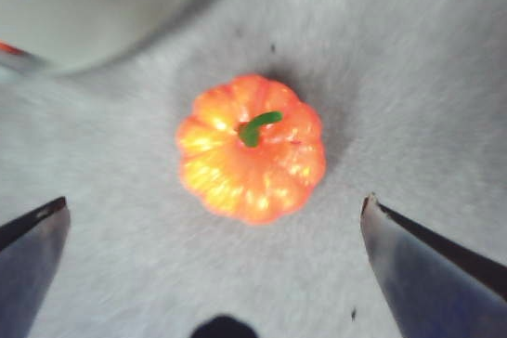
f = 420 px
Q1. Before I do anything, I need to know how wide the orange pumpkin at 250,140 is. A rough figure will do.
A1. roughly 8 centimetres

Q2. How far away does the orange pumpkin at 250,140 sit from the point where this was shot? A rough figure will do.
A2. roughly 21 centimetres

